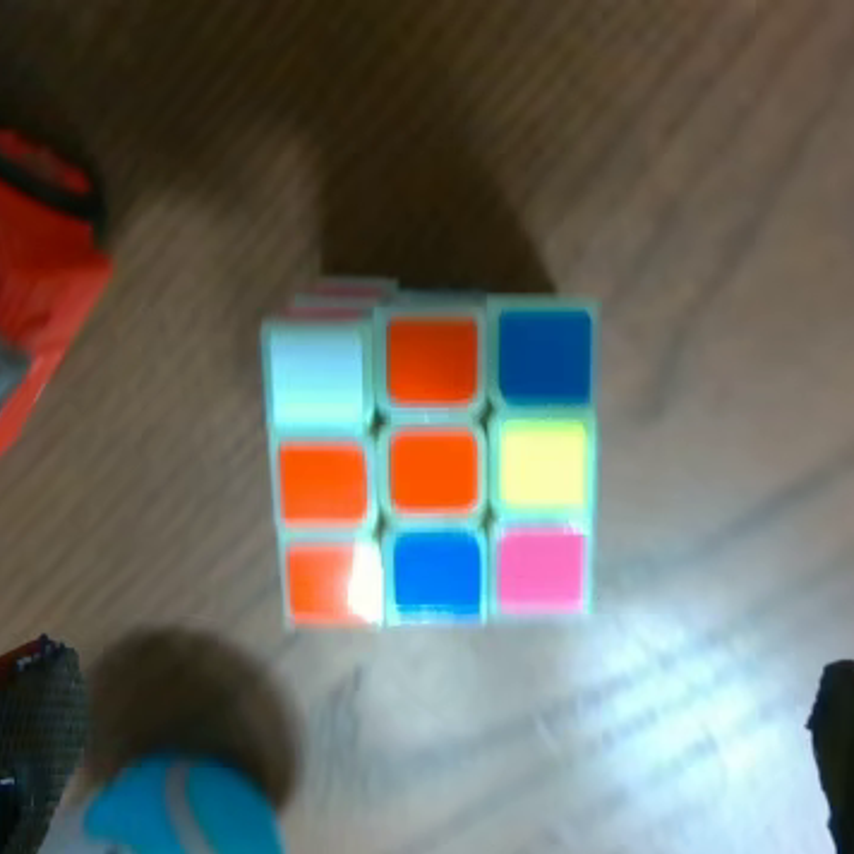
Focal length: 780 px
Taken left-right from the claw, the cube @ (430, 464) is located 2 millimeters left.
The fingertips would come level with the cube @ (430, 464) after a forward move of 45 millimeters.
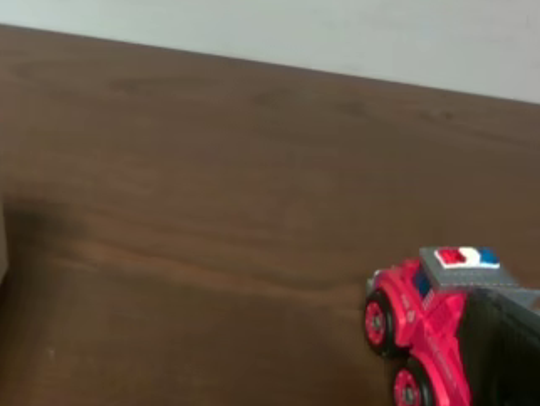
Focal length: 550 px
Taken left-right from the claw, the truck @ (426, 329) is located 105 millimeters right.
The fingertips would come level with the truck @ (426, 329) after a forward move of 120 millimeters.
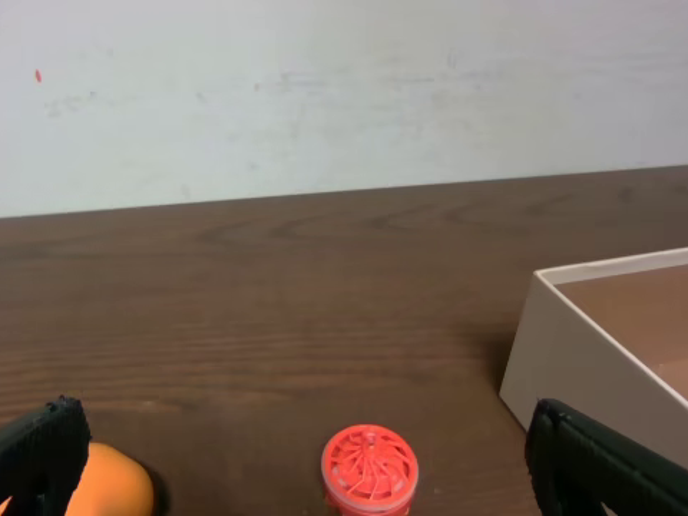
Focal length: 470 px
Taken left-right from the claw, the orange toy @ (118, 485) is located 84 millimeters left.
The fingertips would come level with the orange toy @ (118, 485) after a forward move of 76 millimeters.
